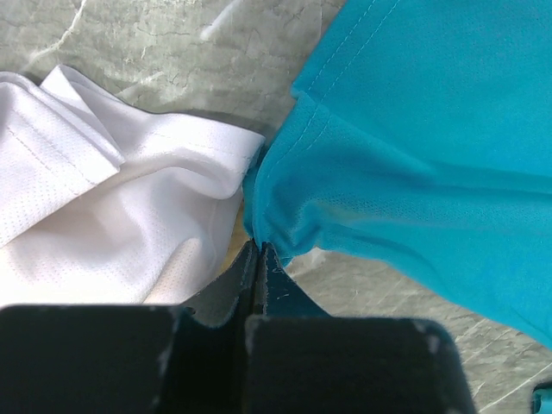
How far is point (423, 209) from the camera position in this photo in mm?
184

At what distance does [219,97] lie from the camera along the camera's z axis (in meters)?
0.154

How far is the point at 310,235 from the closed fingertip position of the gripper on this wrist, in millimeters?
45

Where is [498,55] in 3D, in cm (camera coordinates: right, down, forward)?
(10.4, -7.1, 15.5)

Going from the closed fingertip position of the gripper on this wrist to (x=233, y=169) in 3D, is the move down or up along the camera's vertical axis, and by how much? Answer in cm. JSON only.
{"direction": "up", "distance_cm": 3.5}

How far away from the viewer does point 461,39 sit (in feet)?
0.493

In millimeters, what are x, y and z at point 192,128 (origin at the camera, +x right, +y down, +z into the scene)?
(-35, -34, 143)

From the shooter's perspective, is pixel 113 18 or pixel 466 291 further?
pixel 466 291

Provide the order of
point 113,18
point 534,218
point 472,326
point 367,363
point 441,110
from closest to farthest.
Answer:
point 367,363, point 113,18, point 441,110, point 534,218, point 472,326

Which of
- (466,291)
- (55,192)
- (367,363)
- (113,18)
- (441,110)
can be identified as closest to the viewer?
(367,363)

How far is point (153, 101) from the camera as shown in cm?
15.2

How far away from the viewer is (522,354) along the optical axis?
279 millimetres

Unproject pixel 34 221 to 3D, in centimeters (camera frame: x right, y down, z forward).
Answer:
(-8.2, 0.4, 11.3)

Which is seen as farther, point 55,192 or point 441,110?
point 441,110

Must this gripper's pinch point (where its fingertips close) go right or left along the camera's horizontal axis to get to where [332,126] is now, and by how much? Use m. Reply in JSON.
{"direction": "right", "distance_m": 0.033}

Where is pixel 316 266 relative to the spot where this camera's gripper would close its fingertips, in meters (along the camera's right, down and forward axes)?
(0.031, 0.017, 0.059)

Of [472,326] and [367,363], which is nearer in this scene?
[367,363]

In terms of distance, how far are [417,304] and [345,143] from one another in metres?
0.138

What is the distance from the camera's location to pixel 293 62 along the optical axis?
15.0 cm

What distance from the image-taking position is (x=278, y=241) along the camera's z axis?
0.174 meters

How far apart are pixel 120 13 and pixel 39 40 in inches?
1.39

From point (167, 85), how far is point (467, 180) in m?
0.163

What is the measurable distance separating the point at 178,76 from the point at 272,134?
0.049m

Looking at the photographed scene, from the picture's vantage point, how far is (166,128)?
14.5cm

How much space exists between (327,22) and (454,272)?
0.565 feet

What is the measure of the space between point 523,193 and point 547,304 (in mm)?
105

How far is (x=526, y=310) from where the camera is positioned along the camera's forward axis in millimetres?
241
